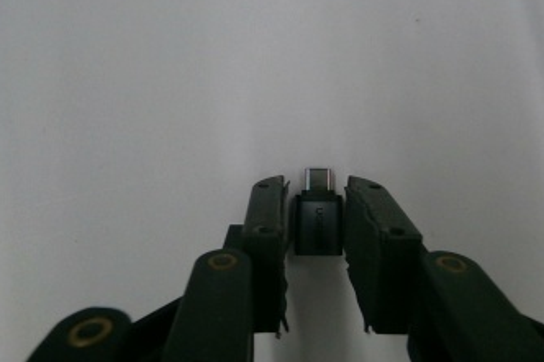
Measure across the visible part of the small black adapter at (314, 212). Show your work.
True size ≈ 1.2 cm
Endpoints: (295, 212), (341, 212)
Size in the image = 341 - 295 = 46 px
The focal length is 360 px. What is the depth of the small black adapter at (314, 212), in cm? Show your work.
Depth = focal length · true size / size in the image = 360 · 1.2 / 46 = 9.4 cm
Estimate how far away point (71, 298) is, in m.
0.11
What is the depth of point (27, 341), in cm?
11.3
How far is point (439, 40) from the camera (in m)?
0.12
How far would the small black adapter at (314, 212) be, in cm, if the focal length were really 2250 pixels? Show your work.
Depth = focal length · true size / size in the image = 2250 · 1.2 / 46 = 58.7 cm
